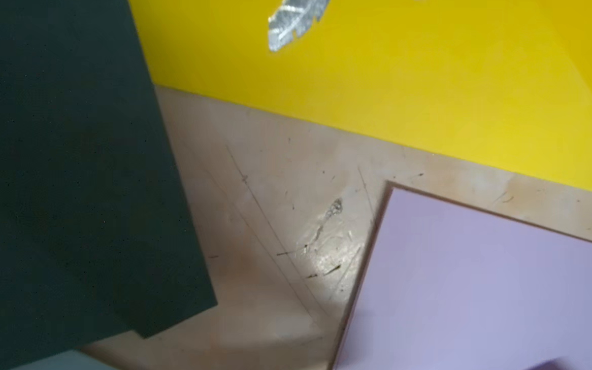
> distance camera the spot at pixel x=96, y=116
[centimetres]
Roughly 6.5 cm.
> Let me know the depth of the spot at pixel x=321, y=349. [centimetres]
Roughly 10.3 cm.
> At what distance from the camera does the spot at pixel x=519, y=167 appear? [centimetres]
Roughly 10.7 cm.
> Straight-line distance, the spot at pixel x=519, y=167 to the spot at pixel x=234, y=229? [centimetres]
Roughly 9.1 cm.
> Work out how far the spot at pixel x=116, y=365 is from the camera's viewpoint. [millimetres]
Roughly 85 mm.
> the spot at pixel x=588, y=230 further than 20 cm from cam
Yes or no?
No.
